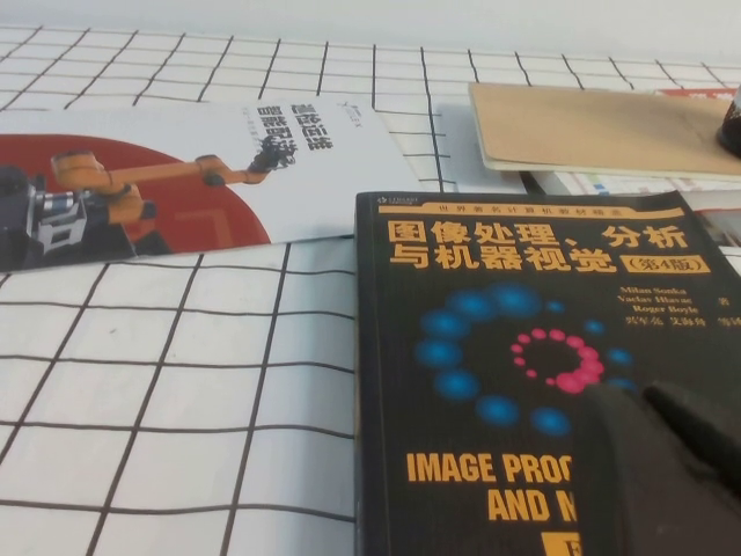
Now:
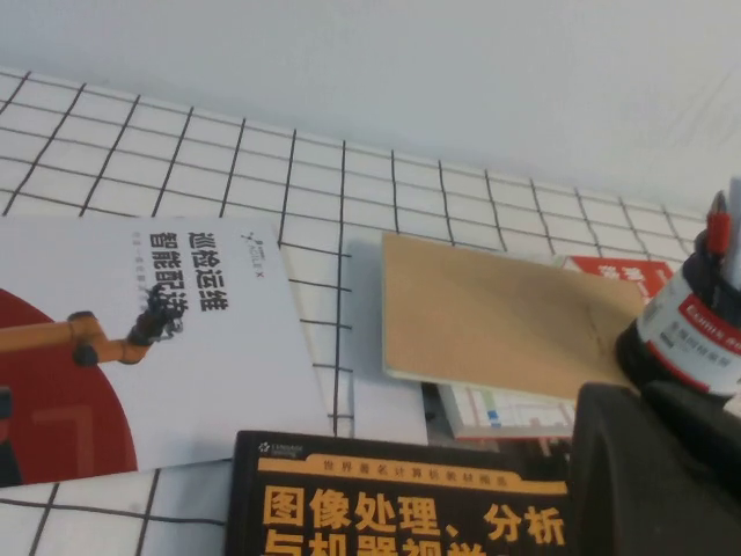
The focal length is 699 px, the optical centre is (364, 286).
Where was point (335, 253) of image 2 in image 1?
[426, 114]
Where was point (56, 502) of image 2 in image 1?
[202, 264]
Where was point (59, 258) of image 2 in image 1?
[181, 127]
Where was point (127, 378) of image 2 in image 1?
[252, 192]
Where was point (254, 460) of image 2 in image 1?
[374, 207]
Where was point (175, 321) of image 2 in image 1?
[288, 157]
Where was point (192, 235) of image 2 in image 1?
[294, 106]
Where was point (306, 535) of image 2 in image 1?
[430, 247]
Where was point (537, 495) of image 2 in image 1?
[654, 219]
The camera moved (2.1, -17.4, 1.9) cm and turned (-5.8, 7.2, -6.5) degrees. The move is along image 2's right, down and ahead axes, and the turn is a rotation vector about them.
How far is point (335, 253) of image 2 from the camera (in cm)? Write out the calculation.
Match in image 1: (426, 114)
Lens distortion: small
With the camera's turn undone = (426, 114) rotated by (5.8, -7.2, 6.5) degrees = (362, 41)
Shift in y = 41 - 253 = -212 px
Pixels from centre = 41 - 286 = -245 px
Depth = (focal length * move down - pixels from centre * move ahead) / shift = (699 * (-17.4) - (-245) * 1.9) / (-212) = (-12162.6 - (-465.5)) / (-212) = -11697.1 / (-212) = 55.2 cm
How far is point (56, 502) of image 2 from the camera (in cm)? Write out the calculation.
Match in image 1: (202, 264)
Lens distortion: small
With the camera's turn undone = (202, 264) rotated by (5.8, -7.2, 6.5) degrees = (112, 166)
Shift in y = 166 - 502 = -336 px
Pixels from centre = 166 - 286 = -120 px
Depth = (focal length * move down - pixels from centre * move ahead) / shift = (699 * (-17.4) - (-120) * 1.9) / (-336) = (-12162.6 - (-228)) / (-336) = -11934.6 / (-336) = 35.5 cm
